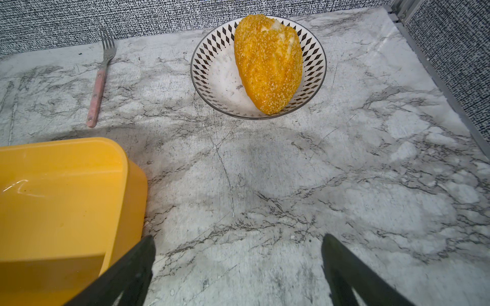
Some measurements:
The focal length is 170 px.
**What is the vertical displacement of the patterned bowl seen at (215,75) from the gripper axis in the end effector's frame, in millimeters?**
60 mm up

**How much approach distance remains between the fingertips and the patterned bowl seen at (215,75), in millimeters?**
~260 mm

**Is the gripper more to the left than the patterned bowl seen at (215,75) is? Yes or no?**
No

